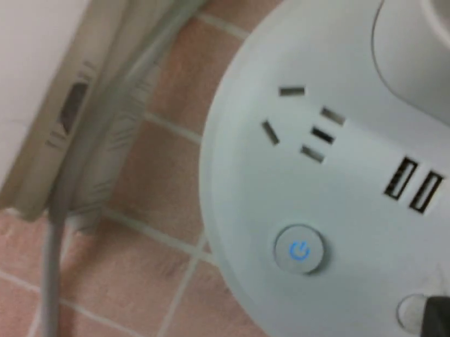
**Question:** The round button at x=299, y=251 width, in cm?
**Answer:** The round button at x=299, y=251: about 1.5 centimetres.

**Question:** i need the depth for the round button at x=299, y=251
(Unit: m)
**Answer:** The depth is 0.151 metres.

